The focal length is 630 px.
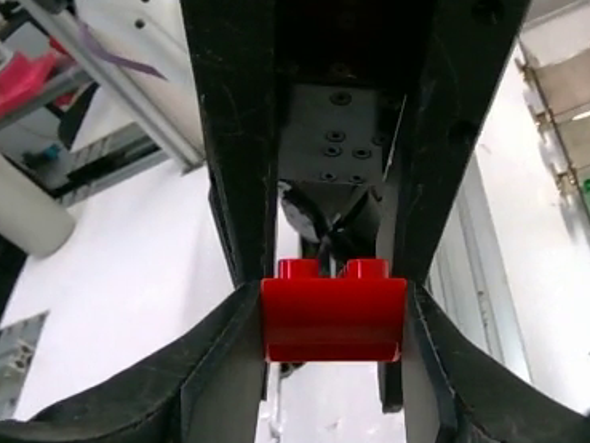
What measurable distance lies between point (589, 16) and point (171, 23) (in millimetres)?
449

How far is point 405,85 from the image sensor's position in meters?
0.178

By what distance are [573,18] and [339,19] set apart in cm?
60.2

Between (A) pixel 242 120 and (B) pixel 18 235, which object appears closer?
(A) pixel 242 120

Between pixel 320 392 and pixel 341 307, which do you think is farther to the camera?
pixel 320 392

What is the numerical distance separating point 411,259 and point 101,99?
1.162 meters

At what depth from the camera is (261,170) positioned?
6.40 inches

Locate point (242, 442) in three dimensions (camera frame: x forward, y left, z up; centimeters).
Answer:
(11.4, 0.9, -3.9)

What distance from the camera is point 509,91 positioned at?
641mm

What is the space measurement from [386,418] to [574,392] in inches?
5.59

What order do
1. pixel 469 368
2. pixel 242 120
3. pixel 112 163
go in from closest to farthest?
pixel 469 368
pixel 242 120
pixel 112 163

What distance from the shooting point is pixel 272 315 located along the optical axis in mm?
138

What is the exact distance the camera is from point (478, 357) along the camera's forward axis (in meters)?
0.094

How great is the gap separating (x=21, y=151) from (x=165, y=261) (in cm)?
212.6

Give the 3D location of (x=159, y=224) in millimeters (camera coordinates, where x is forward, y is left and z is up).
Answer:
(834, 174, -4)

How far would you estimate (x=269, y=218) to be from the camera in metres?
0.167

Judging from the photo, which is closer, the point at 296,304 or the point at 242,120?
the point at 296,304

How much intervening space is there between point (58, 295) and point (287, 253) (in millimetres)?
365

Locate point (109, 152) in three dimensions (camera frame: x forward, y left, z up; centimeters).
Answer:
(106.0, 30.1, 11.3)

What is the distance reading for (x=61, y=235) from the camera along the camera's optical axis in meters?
0.934

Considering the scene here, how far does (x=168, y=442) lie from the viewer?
7.2 cm

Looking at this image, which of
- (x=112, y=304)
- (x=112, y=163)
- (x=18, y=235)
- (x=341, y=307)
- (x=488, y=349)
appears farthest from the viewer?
(x=112, y=163)

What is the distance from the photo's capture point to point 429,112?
15.5 centimetres
